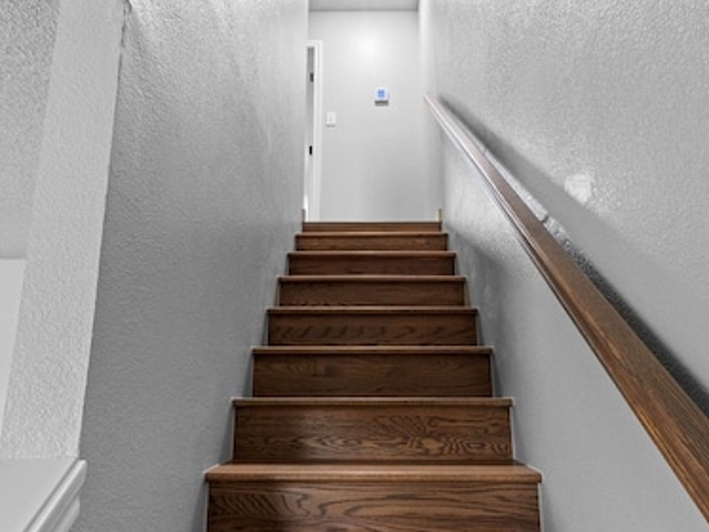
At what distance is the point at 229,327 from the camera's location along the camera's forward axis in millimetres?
1759

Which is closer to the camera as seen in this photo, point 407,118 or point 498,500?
point 498,500

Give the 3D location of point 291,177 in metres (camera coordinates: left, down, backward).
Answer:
(0.32, -0.46, -3.14)

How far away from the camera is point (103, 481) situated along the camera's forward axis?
0.96 meters

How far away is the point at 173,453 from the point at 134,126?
67cm

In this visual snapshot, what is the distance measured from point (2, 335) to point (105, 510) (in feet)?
4.87

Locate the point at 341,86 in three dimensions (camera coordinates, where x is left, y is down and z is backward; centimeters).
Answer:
(10, -144, -487)

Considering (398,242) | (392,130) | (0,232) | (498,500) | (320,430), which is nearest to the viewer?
(498,500)

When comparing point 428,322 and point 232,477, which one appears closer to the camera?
point 232,477

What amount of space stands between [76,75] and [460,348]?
144 centimetres

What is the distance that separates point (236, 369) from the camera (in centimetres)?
183

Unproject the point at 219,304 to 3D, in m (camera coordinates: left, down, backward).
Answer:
(0.37, 0.11, -1.66)

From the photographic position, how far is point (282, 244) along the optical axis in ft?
9.17

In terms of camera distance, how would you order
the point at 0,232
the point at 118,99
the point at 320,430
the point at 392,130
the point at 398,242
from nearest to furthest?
the point at 118,99
the point at 320,430
the point at 0,232
the point at 398,242
the point at 392,130

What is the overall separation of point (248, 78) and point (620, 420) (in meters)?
1.60

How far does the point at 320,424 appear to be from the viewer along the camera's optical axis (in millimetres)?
1723

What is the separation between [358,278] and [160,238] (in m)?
1.47

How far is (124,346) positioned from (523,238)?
758mm

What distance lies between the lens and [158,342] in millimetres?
1191

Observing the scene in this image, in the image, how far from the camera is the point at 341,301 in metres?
2.62

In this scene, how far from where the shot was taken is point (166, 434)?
1.23 m

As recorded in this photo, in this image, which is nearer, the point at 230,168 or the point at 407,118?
the point at 230,168

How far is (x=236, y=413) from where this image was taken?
1768 mm
